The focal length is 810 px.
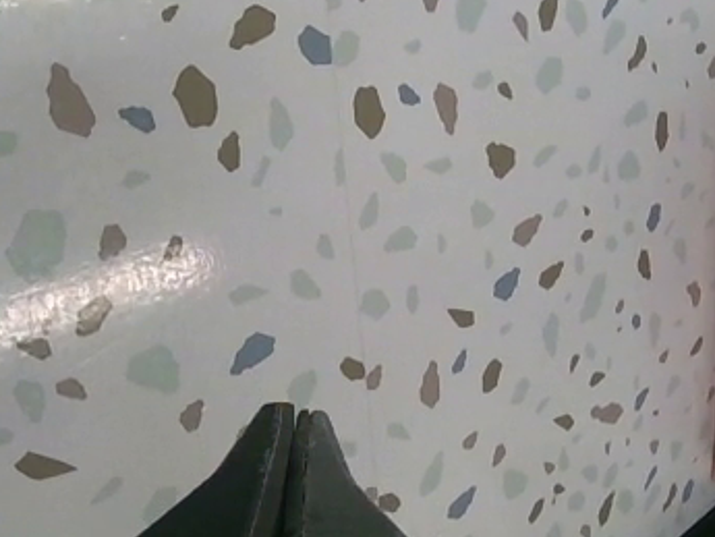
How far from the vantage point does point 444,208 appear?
1.086 ft

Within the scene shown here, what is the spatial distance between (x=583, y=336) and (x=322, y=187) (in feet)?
0.619

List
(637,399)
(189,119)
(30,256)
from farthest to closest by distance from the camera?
1. (637,399)
2. (189,119)
3. (30,256)

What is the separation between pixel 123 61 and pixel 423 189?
0.132 meters

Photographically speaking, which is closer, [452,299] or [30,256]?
[30,256]

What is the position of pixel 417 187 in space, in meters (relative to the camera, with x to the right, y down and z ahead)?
(0.023, -0.032, 0.319)

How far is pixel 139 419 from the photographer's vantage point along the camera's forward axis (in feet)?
0.841

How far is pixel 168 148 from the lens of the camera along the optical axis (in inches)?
9.75

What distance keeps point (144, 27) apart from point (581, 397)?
291 millimetres

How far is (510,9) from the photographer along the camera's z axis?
0.337 meters

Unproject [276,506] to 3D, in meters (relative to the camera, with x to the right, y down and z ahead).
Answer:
(-0.009, 0.028, 0.094)

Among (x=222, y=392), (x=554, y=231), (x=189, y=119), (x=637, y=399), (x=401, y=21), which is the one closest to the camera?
(x=189, y=119)

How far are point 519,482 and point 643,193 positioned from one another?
6.41 inches

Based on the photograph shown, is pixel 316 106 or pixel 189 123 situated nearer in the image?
pixel 189 123

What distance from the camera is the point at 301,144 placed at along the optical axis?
27.9 centimetres

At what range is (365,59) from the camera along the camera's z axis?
292mm

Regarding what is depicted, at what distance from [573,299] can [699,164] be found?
127 millimetres

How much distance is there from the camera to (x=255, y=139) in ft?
0.878

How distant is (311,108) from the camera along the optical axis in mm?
280

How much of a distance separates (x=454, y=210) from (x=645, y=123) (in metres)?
0.144

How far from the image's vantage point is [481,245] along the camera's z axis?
0.350 m

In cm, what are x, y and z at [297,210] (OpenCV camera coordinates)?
(-2.1, -2.0, 28.3)

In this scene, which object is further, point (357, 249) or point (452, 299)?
point (452, 299)
